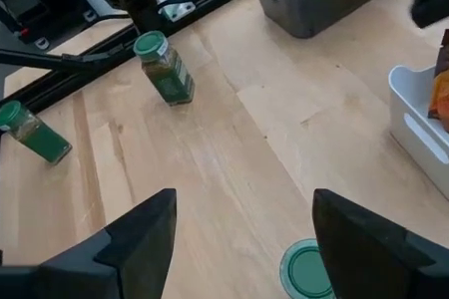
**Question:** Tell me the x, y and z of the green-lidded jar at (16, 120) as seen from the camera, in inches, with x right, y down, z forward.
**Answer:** (-10.7, -1.3, 17.4)

